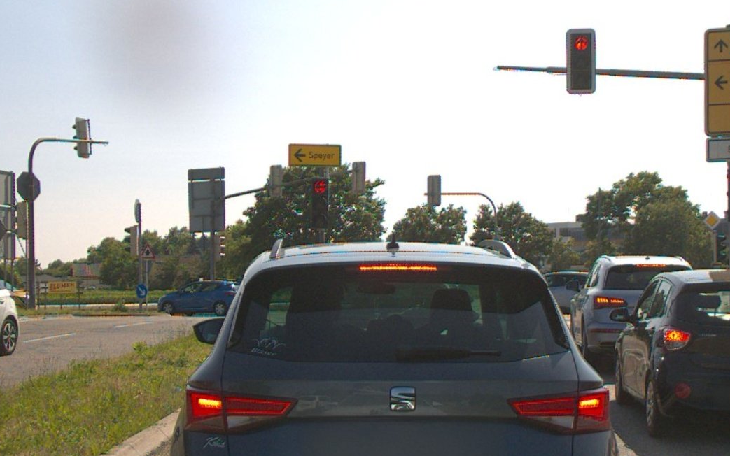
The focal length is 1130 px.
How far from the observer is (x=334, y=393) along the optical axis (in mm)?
3942

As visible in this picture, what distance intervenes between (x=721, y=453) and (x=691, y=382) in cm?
80

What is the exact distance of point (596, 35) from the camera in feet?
82.3

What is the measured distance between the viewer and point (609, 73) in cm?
2539

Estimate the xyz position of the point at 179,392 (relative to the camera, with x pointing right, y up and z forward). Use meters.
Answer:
(-1.98, -1.67, 12.02)

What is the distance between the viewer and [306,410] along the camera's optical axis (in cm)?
389

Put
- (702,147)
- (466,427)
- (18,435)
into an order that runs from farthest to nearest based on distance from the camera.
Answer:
(702,147), (18,435), (466,427)

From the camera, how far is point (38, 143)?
3699cm

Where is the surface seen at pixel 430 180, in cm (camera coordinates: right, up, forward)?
(299, 205, 5147)

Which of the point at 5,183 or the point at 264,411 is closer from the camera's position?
the point at 264,411

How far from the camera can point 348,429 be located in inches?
156

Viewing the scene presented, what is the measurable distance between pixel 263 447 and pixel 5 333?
1632cm

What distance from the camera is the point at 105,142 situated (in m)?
41.3

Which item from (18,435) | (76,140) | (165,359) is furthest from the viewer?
(76,140)

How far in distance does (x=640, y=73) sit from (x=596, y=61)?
104cm

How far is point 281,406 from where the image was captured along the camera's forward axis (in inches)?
157

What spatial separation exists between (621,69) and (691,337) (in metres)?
16.1

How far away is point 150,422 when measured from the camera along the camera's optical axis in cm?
1003

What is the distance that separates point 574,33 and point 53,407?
17.4 meters

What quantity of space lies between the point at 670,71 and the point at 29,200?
21112 millimetres

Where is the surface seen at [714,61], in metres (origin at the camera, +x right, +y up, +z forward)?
(7.64, 3.46, 24.90)

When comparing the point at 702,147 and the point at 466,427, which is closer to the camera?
the point at 466,427

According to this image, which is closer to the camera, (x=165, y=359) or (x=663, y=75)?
(x=165, y=359)
